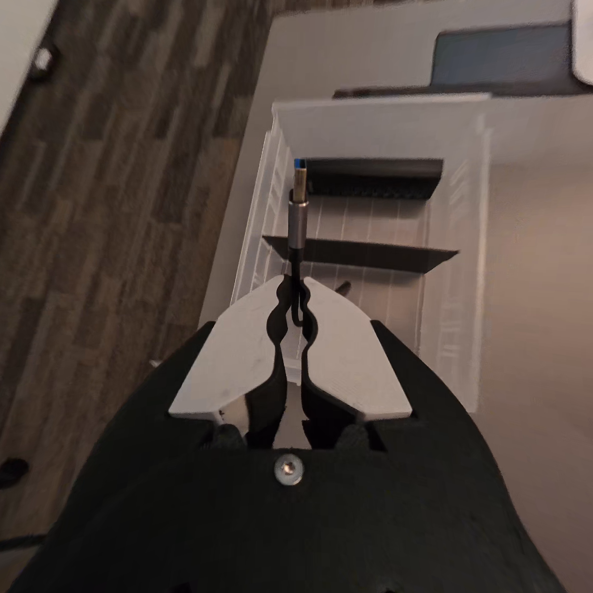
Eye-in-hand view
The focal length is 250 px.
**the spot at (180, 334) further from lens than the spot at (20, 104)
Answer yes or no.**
No

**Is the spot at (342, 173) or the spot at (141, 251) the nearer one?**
The spot at (342, 173)

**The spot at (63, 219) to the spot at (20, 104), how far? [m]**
~1.11m

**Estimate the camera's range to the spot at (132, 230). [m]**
~1.34m

